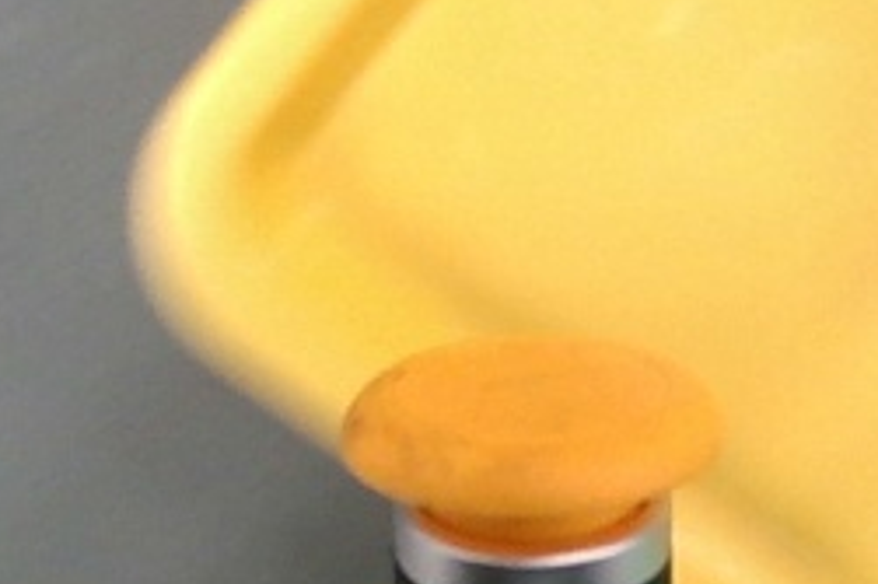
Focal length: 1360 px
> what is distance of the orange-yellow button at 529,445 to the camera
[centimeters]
About 13.8 centimeters
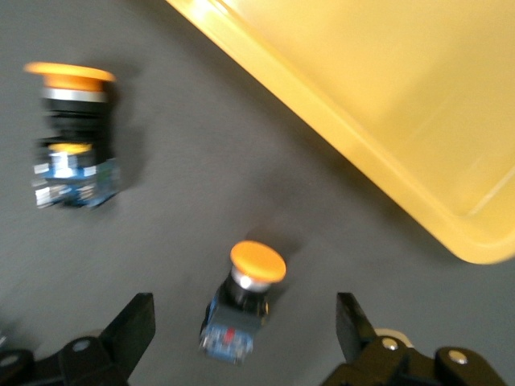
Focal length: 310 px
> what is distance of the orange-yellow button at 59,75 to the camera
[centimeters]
About 16.0 centimeters
